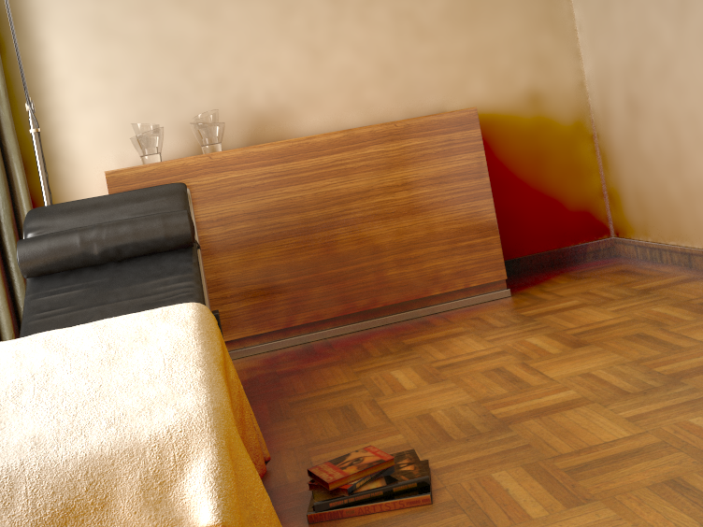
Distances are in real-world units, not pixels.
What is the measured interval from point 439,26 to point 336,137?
3.16 feet

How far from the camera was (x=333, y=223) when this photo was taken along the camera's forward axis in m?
3.68

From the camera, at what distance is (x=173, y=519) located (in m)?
1.52

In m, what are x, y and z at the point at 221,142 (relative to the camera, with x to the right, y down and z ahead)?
(-0.59, -0.54, 3.70)

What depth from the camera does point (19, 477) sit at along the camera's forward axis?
151cm

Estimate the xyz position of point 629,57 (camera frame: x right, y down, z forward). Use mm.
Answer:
(1331, -979, 3822)

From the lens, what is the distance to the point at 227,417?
1.63 m

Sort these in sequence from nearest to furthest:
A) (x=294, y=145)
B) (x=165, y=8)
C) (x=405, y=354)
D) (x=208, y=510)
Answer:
(x=208, y=510), (x=405, y=354), (x=294, y=145), (x=165, y=8)

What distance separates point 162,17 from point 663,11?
2.31 m

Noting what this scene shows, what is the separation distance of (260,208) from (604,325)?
4.96 feet

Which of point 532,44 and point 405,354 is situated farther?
point 532,44

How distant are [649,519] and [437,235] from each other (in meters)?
2.22

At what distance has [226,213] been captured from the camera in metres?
3.59

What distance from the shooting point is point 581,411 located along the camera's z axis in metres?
2.27

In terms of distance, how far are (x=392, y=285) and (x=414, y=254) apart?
0.17 metres

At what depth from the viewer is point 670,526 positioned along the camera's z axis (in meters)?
1.60

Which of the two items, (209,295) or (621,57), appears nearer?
(209,295)

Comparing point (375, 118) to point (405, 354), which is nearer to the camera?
point (405, 354)

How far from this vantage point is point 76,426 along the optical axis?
5.22ft

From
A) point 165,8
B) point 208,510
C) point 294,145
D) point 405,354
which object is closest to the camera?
point 208,510

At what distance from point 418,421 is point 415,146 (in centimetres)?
161

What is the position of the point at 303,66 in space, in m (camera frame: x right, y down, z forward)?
(-0.24, -0.97, 4.02)

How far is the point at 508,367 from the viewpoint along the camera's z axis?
2.79 meters
